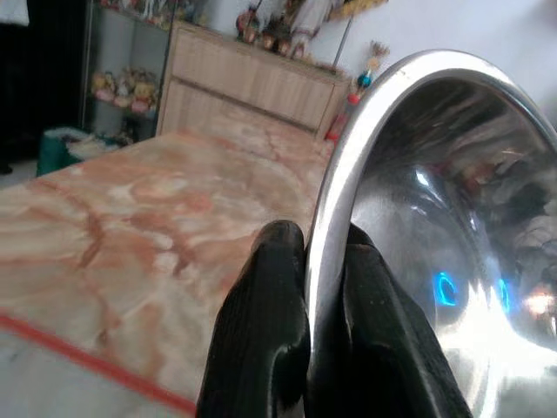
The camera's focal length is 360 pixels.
Measured from the camera, the spot at x=345, y=290 is 0.07 m away.
Out of the spot at x=255, y=134 and the spot at x=119, y=231, closest to the camera is the spot at x=119, y=231.
The estimated depth of the spot at x=125, y=244 from the camera is 0.37 m.
As far as I can tell, the spot at x=171, y=228 is 0.42 m from the camera.
In this image, the depth of the spot at x=533, y=179 is roughly 0.15 m.
Relative to the camera, the spot at x=380, y=225 sits at a depth of 0.13 m.
